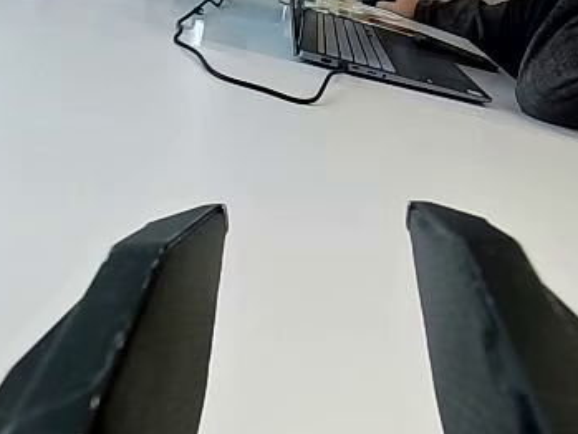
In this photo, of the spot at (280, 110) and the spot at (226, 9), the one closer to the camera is the spot at (280, 110).
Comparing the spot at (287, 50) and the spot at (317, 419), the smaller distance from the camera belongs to the spot at (317, 419).
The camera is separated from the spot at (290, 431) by 17 cm.
